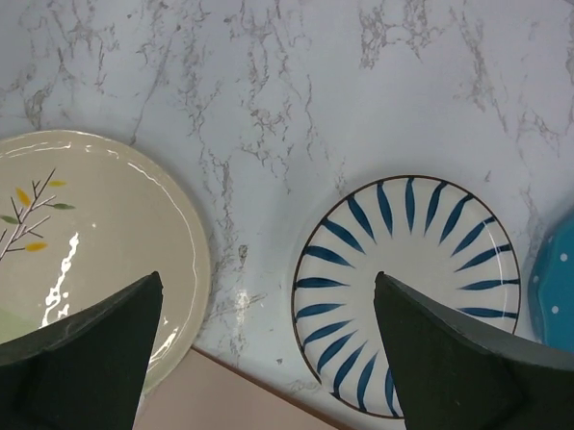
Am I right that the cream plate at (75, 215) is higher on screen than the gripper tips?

yes

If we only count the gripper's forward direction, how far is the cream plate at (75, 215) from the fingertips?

approx. 11.3 centimetres

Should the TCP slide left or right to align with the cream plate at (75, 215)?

left

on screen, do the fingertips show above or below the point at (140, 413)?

above

